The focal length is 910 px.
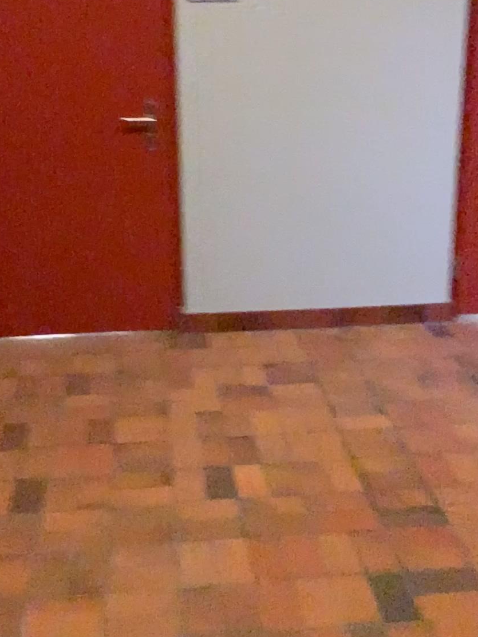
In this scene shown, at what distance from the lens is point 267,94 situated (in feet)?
12.9

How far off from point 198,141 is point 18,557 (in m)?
2.02

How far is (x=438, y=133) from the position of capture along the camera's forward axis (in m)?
4.07

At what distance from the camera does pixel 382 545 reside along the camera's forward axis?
2706mm

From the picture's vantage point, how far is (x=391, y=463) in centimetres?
314

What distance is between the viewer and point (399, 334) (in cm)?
420

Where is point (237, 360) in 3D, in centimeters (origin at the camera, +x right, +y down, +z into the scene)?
(-1, 18, 396)

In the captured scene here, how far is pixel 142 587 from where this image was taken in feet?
8.32

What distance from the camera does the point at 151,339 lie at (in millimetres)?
4194

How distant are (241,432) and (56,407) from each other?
0.74 meters

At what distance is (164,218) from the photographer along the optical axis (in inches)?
162

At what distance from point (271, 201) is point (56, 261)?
1011 millimetres

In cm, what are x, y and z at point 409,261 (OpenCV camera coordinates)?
(79, -27, 428)

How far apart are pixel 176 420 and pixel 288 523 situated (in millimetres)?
779

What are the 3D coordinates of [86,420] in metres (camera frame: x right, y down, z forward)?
(-0.57, 0.38, 3.45)

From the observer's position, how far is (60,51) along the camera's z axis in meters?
3.79
